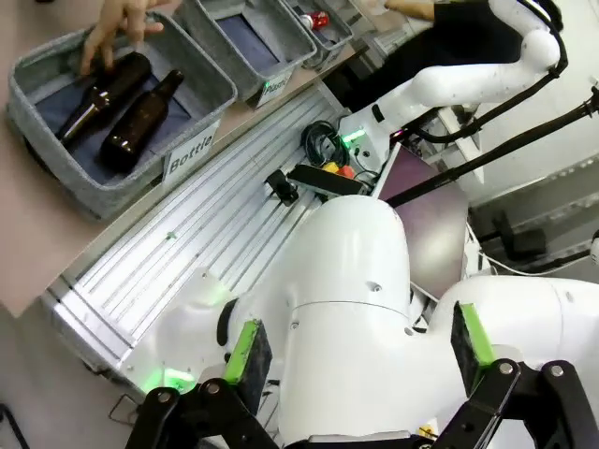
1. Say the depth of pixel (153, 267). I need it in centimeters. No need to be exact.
Approximately 53 centimeters.
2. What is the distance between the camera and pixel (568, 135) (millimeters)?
It's roughly 2801 millimeters from the lens.
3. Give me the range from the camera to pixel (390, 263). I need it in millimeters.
I'd say 262 millimeters.
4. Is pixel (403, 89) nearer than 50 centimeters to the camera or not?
no
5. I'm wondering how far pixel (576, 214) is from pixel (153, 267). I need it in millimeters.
The distance is about 3775 millimeters.
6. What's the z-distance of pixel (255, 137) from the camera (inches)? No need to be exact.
I'd say 31 inches.
